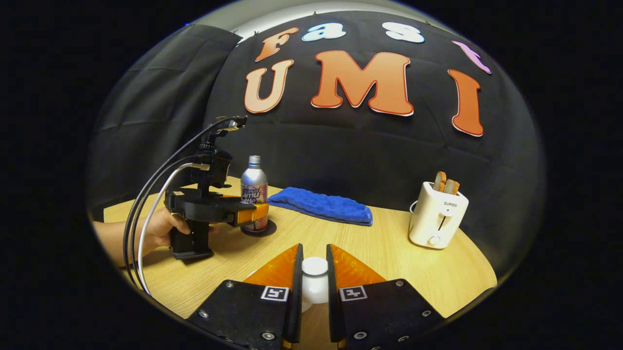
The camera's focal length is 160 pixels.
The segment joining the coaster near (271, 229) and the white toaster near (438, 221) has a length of 42 centimeters.
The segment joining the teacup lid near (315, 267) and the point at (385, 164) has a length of 48 centimeters.
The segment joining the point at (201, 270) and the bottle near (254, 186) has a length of 23 centimeters.
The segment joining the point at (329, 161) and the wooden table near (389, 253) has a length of 42 centimeters.
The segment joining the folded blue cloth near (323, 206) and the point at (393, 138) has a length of 35 centimeters.
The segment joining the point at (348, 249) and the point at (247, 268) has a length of 22 centimeters.
